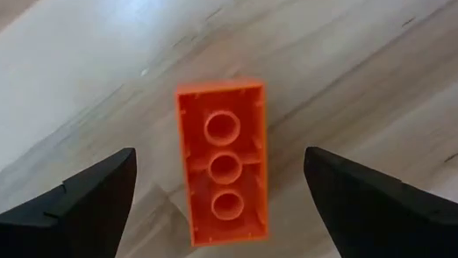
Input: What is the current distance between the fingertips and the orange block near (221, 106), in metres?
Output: 0.022 m.
